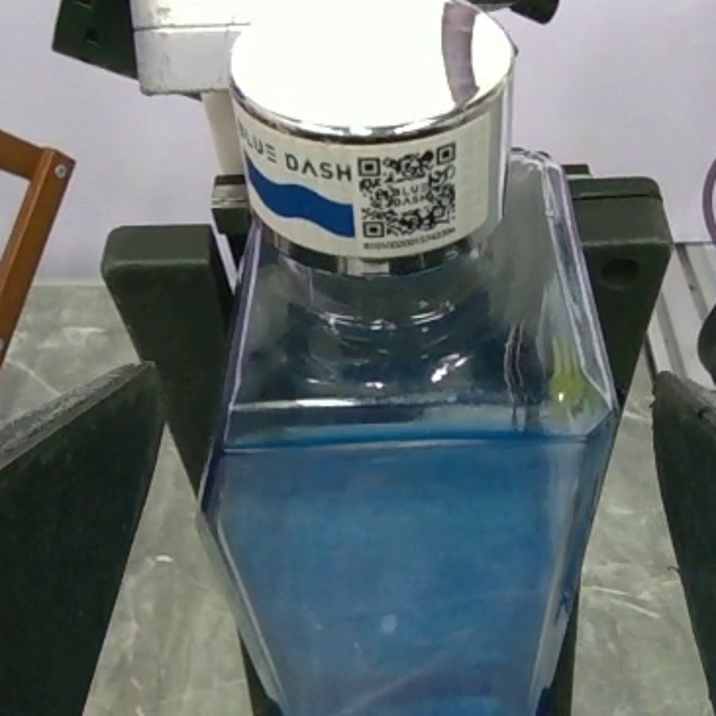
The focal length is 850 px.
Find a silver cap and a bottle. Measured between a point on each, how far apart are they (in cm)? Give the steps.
Silver cap: at (369, 73), depth ≈ 9.3 cm
Bottle: at (414, 440), depth ≈ 10.7 cm
Difference across the image ≈ 4.3 cm
Depth difference = 10.7 − 9.3 = 1.4 cm
Total distance = √(difference across the image² + depth difference²) = √(4.3² + 1.4²) = 4.5 cm
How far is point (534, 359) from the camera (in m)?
0.111
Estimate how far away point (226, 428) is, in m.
0.108
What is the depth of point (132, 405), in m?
0.135
